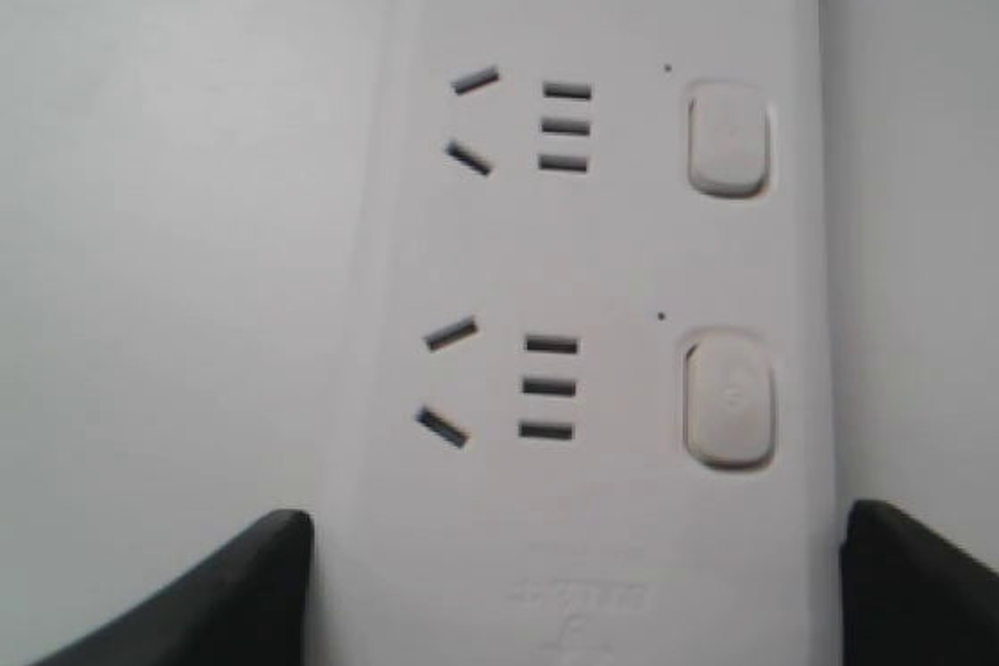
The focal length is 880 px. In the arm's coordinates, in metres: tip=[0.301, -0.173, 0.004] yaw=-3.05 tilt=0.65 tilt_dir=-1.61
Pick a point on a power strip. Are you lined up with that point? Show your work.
Power strip: pixel (574, 427)
Going straight down, the gripper lands at: (581, 605)
Gap right in the picture: about -0.002 m
Gap up in the picture: about 0.022 m
Picture right, in the arm's axes = (cos(yaw), sin(yaw)) = (cos(-3.05), sin(-3.05)) = (-0.996, -0.091)
Picture up, in the arm's axes = (-sin(yaw), cos(yaw)) = (0.091, -0.996)
Move = gap right * picture right + gap up * picture up = -0.002 * (-0.996, -0.091) + 0.022 * (0.091, -0.996) = (0.004, -0.022) m
New position = tip + move = (0.301, -0.173) + (0.004, -0.022) = (0.305, -0.195) m
Distance to move = sqrt(0.004^2 + (-0.022)^2) = 0.022 m
Lined up (within 0.02 m)? 0.022 >= 0.02, so no
